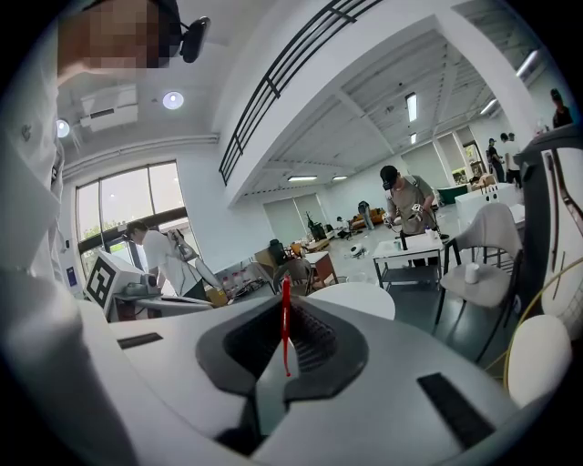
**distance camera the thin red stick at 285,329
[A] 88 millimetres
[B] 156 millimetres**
[A]

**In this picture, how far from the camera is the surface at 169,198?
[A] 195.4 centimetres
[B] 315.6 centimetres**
[B]

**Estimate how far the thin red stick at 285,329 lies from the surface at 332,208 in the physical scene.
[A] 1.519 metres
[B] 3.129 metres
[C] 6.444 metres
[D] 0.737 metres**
[C]

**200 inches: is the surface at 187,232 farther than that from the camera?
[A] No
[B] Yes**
[A]

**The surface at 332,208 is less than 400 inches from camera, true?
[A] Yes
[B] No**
[A]

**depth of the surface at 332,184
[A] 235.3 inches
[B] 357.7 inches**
[A]

